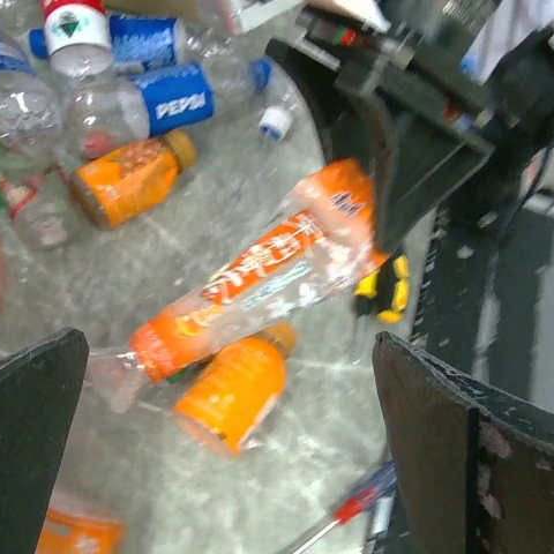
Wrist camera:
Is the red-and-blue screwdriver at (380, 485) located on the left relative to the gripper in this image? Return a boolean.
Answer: false
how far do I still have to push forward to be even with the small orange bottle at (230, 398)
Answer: ~8.7 centimeters
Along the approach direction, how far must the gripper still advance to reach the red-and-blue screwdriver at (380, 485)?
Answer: ~4.6 centimeters
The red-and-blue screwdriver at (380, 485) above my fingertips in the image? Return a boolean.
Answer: false
